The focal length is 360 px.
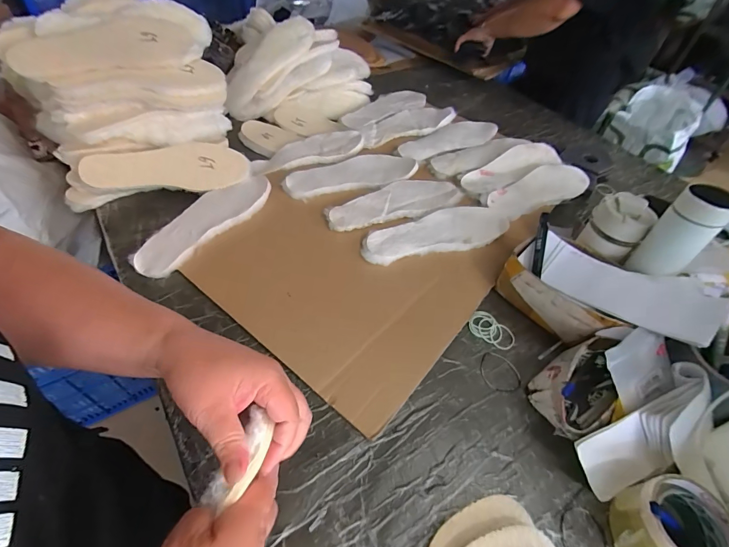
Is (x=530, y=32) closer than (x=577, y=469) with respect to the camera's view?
No

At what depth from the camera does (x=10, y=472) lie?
0.187m

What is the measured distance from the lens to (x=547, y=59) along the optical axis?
103.8 cm

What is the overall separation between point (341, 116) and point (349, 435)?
2.462 ft

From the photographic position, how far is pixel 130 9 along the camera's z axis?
2.185 feet

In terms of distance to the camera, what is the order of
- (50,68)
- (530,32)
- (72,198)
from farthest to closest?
1. (530,32)
2. (72,198)
3. (50,68)

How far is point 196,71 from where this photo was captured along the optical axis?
680 millimetres

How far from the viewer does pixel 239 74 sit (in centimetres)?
87.4

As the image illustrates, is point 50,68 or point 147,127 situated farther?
point 147,127

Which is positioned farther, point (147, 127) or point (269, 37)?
point (269, 37)

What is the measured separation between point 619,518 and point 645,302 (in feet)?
0.893

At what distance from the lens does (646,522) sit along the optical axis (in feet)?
1.183

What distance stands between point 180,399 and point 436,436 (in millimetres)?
329

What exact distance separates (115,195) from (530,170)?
33.48 inches

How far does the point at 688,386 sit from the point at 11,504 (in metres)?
0.600

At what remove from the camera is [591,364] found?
50.5 cm

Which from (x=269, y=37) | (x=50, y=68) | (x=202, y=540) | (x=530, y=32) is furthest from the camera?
(x=530, y=32)

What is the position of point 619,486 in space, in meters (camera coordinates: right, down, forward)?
(0.306, 0.256, 0.431)

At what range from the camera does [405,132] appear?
88.3cm

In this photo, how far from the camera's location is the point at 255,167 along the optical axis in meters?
0.777

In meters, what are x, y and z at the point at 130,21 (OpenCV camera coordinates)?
(-0.424, -0.456, 0.650)

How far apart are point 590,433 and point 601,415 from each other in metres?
0.035

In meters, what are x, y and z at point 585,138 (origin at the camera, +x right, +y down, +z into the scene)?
(0.608, -0.370, 0.988)
